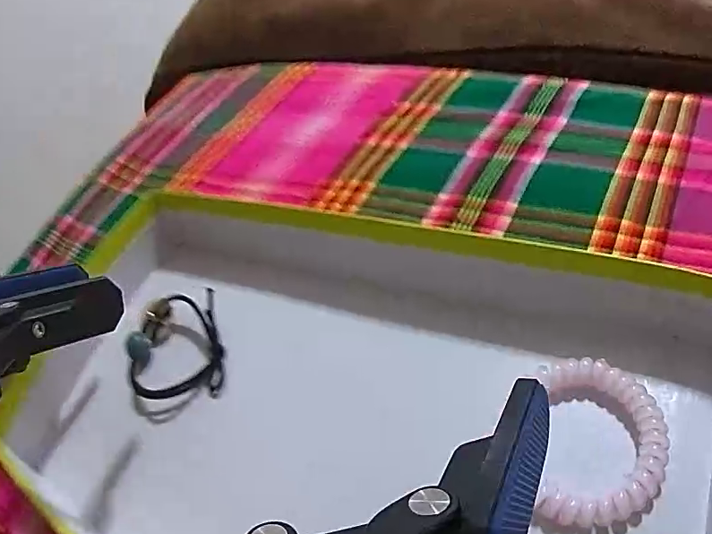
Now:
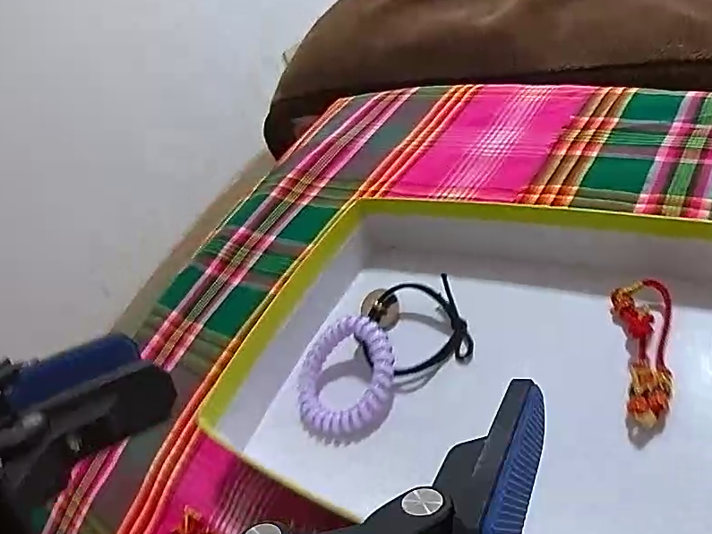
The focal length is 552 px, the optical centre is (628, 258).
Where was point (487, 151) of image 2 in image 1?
[300, 139]
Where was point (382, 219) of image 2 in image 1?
[175, 217]
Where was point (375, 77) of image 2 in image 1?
[249, 53]
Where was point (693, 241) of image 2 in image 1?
[464, 258]
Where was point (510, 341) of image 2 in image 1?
[275, 368]
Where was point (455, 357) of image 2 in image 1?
[207, 388]
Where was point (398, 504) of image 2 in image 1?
on the gripper
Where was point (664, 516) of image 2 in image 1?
out of view
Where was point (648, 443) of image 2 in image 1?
hidden
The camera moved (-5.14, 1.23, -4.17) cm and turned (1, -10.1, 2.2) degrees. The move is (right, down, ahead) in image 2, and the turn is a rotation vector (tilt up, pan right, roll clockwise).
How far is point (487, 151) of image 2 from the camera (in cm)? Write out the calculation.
Same point in image 1: (300, 139)
Lens distortion: too large to triangulate
Depth ≈ 35.4 cm
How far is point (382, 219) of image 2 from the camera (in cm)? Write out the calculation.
Same point in image 1: (175, 217)
Lens distortion: too large to triangulate
Depth ≈ 27.8 cm
